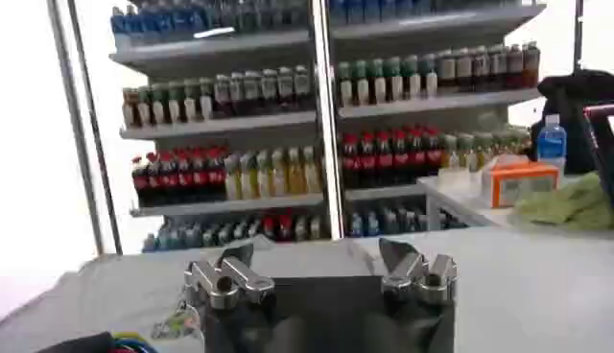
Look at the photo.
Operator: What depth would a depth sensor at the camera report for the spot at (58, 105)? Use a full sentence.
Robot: The scene depth at the spot at (58, 105) is 2.05 metres.
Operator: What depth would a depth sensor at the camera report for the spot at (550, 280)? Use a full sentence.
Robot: The scene depth at the spot at (550, 280) is 0.44 metres.
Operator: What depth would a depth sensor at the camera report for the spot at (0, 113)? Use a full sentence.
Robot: The scene depth at the spot at (0, 113) is 2.05 metres.
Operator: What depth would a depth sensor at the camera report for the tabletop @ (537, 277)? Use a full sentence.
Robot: The scene depth at the tabletop @ (537, 277) is 0.45 metres.
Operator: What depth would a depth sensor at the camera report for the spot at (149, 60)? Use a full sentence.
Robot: The scene depth at the spot at (149, 60) is 1.46 metres.
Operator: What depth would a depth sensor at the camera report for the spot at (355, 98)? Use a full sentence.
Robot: The scene depth at the spot at (355, 98) is 1.40 metres.
